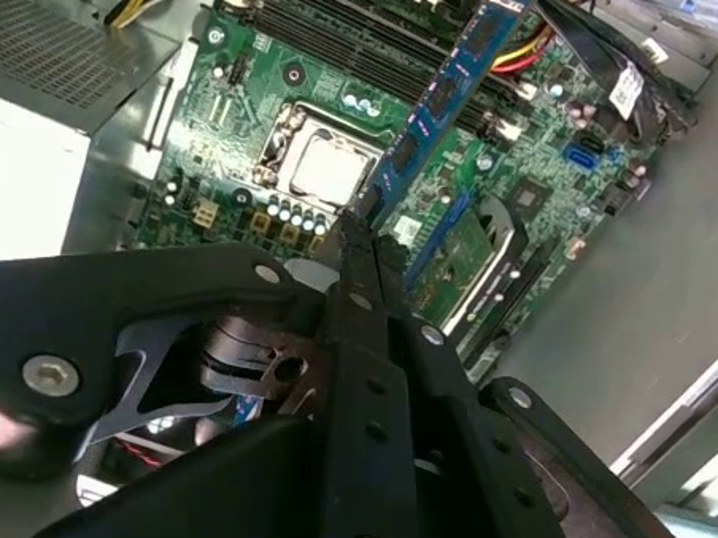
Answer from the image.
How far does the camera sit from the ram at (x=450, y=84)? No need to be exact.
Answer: ~0.17m
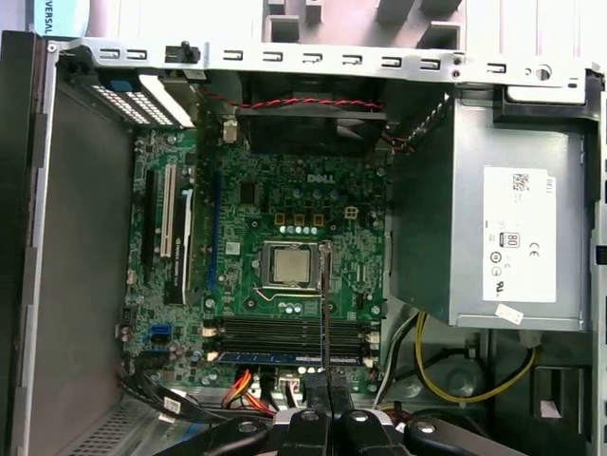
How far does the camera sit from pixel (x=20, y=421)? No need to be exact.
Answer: ~0.20m
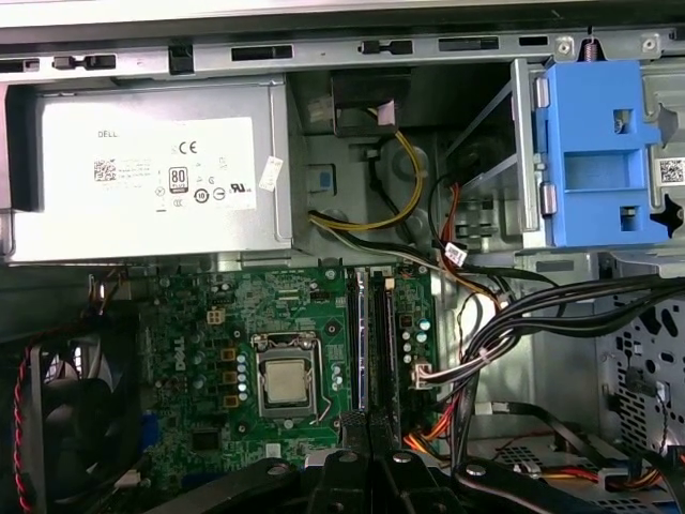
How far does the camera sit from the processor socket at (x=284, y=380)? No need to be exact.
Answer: ~0.33m
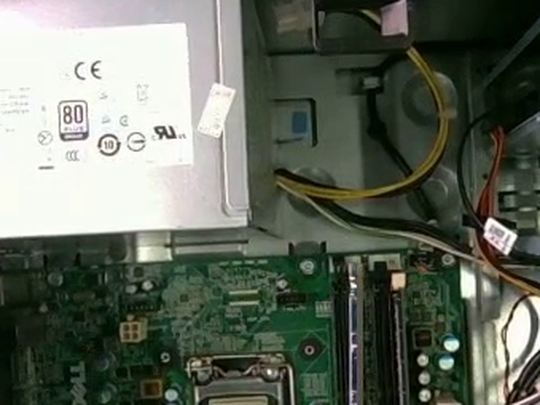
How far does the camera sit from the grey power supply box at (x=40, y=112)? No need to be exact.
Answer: ~0.20m
